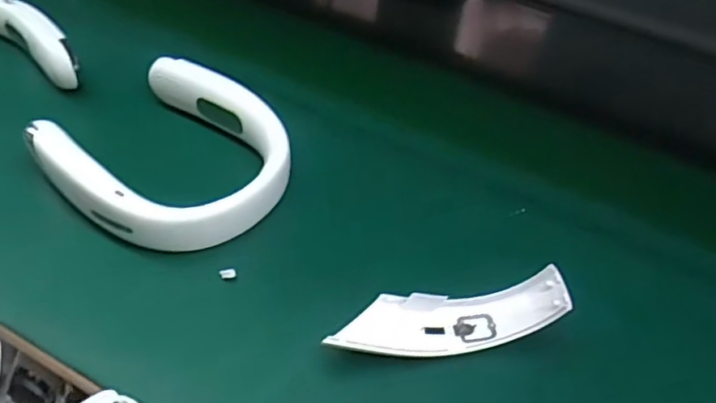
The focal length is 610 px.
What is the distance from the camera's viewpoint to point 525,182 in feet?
2.04

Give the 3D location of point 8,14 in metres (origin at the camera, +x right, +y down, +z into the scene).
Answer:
(-0.377, -0.201, 0.656)

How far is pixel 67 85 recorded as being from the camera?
620 mm

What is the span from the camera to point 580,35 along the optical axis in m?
1.84

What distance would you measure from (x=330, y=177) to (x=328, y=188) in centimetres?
1.3

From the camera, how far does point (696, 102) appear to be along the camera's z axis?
1544 millimetres

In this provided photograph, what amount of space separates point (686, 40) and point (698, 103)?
0.19 meters

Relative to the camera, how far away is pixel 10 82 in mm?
652

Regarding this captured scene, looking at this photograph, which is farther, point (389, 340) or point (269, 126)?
point (269, 126)

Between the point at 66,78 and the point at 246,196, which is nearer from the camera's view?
the point at 246,196

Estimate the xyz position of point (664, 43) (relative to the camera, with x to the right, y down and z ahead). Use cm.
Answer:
(78.0, -40.3, 154.6)

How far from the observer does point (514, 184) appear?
0.62m

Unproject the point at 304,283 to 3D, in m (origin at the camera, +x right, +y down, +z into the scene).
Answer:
(-0.050, 0.077, 0.567)

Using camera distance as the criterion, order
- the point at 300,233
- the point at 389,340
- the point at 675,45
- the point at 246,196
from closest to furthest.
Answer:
the point at 389,340
the point at 246,196
the point at 300,233
the point at 675,45

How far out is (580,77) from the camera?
193.7 cm

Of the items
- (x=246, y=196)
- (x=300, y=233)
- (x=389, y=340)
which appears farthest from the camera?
(x=300, y=233)

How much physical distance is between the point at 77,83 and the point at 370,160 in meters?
0.31

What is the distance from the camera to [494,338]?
0.46 metres

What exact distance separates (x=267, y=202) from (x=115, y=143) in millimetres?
224

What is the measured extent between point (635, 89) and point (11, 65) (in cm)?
160.8

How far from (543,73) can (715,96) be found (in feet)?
2.26

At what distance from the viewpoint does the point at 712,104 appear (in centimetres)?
148.5

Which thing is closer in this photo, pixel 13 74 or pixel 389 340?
pixel 389 340
